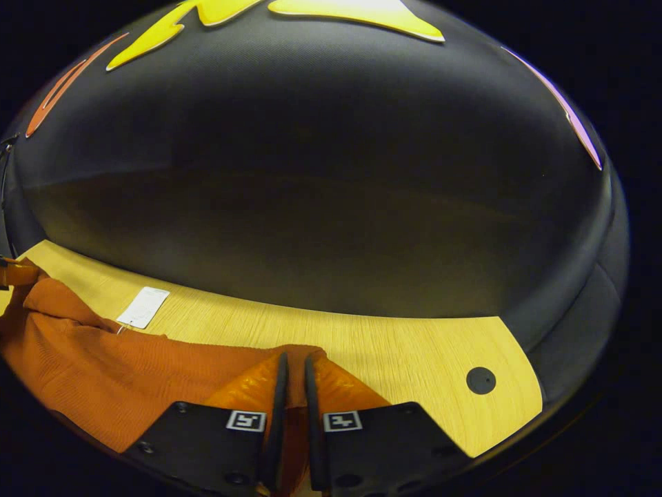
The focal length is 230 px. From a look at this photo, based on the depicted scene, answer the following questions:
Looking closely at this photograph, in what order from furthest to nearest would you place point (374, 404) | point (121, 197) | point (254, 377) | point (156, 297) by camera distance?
point (156, 297) > point (121, 197) > point (254, 377) > point (374, 404)

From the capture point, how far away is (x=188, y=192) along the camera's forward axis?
0.158 metres

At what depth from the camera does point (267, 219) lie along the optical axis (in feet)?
0.593

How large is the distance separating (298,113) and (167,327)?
273 millimetres

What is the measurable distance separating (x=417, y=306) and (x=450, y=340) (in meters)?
0.080

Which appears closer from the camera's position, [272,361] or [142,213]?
[272,361]

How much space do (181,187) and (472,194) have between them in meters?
0.261

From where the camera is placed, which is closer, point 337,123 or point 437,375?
point 337,123

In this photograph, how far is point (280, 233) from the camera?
190 mm

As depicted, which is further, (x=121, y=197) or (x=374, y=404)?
(x=121, y=197)

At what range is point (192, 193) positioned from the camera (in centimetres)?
15.9

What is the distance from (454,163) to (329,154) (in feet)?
0.340

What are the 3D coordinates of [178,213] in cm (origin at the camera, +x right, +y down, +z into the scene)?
(-14.4, -4.0, 17.1)

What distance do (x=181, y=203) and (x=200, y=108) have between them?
101 millimetres

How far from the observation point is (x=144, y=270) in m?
0.230

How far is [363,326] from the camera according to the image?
0.259m

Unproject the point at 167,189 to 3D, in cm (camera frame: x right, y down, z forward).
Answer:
(-14.6, -6.4, 15.3)

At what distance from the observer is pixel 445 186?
0.162 metres

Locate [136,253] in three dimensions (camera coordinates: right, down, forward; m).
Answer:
(-0.255, 0.006, 0.207)

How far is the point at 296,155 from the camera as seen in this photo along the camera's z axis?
0.475 ft

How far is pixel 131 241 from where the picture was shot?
0.193 metres

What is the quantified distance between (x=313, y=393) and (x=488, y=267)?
25.0cm

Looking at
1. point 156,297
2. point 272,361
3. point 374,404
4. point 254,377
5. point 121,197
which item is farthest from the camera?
point 156,297
